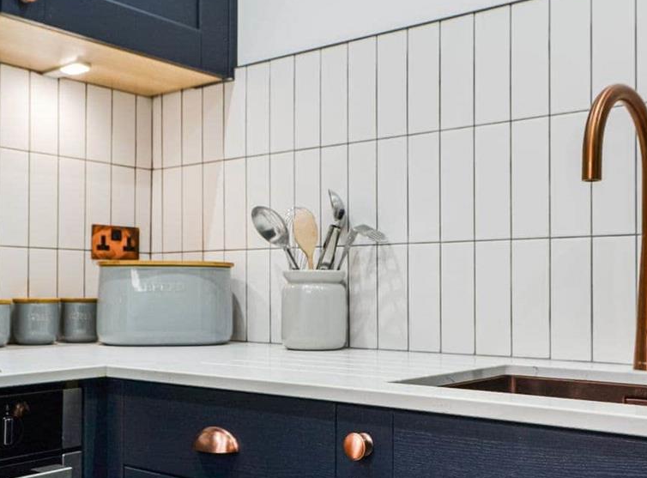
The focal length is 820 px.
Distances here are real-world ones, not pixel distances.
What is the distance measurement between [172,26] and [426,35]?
1.93 feet

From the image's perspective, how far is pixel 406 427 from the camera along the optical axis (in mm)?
1036

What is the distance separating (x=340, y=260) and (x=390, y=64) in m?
0.43

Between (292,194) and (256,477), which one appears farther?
(292,194)

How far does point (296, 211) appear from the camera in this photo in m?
1.81

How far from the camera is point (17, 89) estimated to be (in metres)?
1.91

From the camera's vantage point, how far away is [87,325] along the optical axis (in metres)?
1.93

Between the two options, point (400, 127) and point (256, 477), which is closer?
point (256, 477)

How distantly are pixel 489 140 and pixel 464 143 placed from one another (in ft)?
0.18

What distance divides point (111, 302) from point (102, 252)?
0.33m

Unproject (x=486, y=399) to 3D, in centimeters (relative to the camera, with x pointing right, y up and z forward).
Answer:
(19, -19, 97)

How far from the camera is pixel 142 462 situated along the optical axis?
1361 millimetres

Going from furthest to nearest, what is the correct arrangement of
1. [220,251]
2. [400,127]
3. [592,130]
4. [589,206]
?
[220,251], [400,127], [589,206], [592,130]

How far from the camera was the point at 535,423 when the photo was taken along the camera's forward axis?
92 centimetres

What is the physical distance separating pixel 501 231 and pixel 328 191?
402 millimetres

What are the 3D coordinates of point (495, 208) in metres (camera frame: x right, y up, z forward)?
(0.33, 0.06, 1.56)

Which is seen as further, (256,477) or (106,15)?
(106,15)

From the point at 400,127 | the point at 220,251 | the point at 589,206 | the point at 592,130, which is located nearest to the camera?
the point at 592,130

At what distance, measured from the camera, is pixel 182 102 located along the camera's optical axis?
7.06ft

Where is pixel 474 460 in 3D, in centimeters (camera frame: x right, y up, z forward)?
(18, -26, 97)

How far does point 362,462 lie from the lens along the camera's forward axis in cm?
108

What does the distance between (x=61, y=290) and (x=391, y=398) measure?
3.91ft

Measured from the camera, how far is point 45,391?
1324 millimetres
